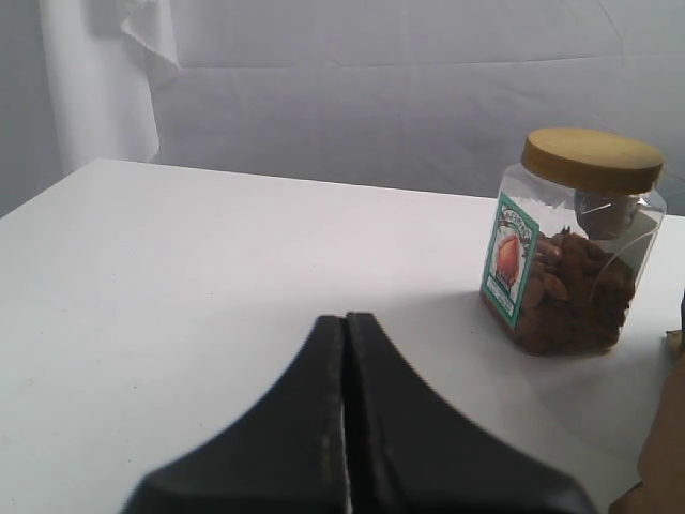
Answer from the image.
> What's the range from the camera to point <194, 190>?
63.8 centimetres
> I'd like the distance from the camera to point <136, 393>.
35.8 centimetres
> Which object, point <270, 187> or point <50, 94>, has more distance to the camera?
Point <50, 94>
